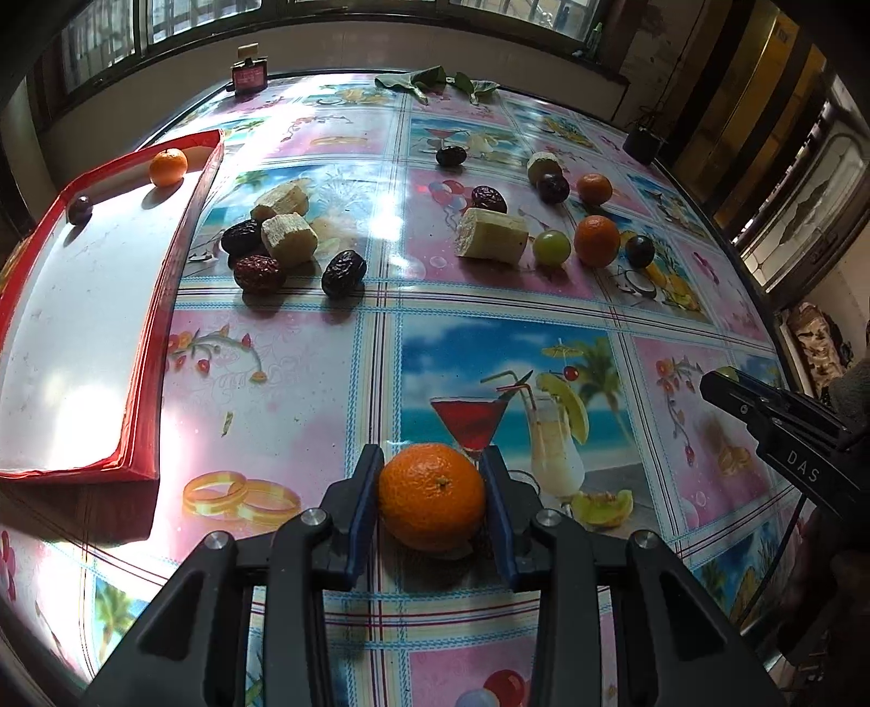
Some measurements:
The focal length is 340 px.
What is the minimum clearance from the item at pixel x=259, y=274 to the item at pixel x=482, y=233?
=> Around 9.7 cm
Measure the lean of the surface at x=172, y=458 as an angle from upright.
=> Around 90°
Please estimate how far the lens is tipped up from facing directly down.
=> Around 32°
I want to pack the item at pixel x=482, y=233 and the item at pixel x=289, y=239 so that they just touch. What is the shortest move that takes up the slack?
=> Around 8.0 cm
